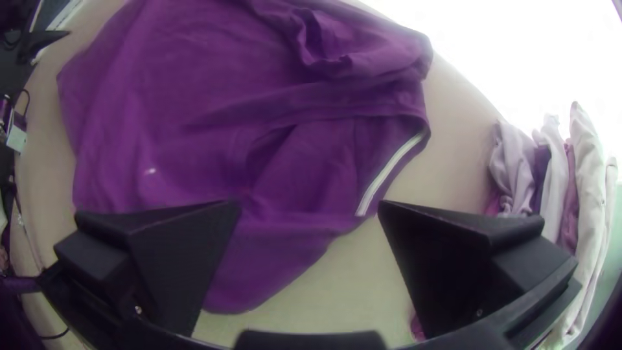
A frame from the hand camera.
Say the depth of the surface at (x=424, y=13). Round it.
34 cm from the camera.
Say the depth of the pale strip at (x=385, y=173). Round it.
23 cm from the camera.
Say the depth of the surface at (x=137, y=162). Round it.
17 cm from the camera.
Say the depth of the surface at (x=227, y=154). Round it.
19 cm from the camera.
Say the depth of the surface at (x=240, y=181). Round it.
19 cm from the camera.
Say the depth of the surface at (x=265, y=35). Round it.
26 cm from the camera.
